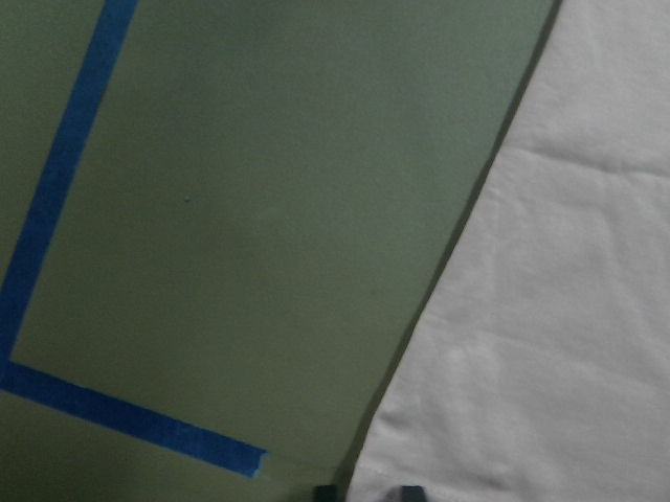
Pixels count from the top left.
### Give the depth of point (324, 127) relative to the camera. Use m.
0.160 m or so.

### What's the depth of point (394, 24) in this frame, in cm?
Somewhere near 16.1 cm.

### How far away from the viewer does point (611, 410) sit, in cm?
16.0 cm from the camera.

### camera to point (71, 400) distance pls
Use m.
Looks like 0.158 m.

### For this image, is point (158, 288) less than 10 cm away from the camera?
no

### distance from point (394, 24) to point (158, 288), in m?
I'd say 0.116 m.

